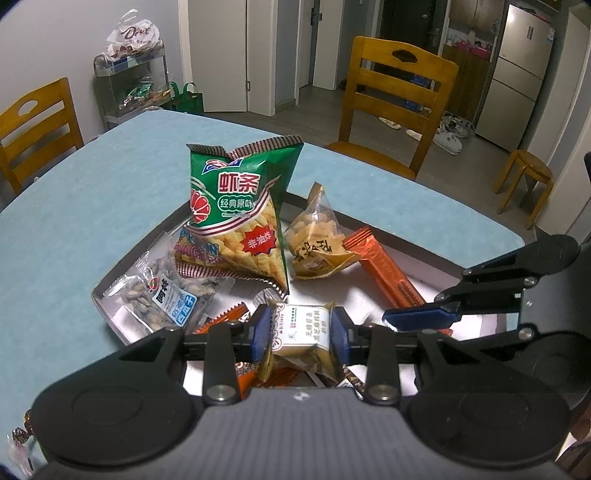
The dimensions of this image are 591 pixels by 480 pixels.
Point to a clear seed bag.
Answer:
(170, 295)

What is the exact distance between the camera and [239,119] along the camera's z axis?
238.9 centimetres

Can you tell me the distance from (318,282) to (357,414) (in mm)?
183

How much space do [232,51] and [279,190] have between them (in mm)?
2602

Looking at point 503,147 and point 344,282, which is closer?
point 344,282

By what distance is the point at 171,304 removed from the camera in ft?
0.62

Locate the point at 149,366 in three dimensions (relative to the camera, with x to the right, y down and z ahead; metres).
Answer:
(-0.042, 0.035, 0.063)

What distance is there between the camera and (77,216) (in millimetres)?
290

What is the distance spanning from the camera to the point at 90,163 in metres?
0.39

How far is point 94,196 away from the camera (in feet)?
1.04

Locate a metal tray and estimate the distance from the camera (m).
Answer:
(488,325), 0.200 m

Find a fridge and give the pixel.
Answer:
[521,70]

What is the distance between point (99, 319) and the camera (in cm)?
19.9

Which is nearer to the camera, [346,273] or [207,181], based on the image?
[207,181]

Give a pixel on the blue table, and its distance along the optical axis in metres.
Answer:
(74, 207), 0.302 metres

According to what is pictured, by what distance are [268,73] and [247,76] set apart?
0.24 metres

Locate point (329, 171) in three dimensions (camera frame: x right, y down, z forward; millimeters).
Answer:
(41, -96, 364)

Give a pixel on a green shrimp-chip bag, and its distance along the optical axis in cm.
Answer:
(240, 214), 20.1 cm

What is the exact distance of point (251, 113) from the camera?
98.54 inches

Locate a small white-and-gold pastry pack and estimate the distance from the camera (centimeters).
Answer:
[303,329], 12.2 centimeters

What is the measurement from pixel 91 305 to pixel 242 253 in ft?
0.57

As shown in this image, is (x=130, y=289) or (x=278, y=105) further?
(x=278, y=105)

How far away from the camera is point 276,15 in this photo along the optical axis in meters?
1.76
